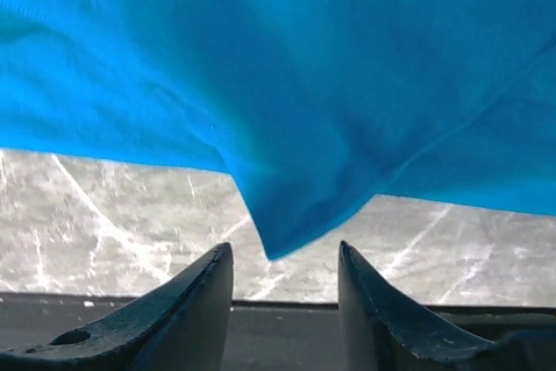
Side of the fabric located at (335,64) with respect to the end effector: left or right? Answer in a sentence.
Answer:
From the hand's current position, the fabric located at (335,64) is to the right.
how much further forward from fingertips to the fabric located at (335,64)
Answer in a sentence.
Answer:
The approach depth from the fingertips to the fabric located at (335,64) is about 0.017 meters.
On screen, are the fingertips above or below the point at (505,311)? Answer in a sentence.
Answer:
The fingertips appear above the point at (505,311) in the image.
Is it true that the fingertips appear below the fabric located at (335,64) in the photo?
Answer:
Yes.
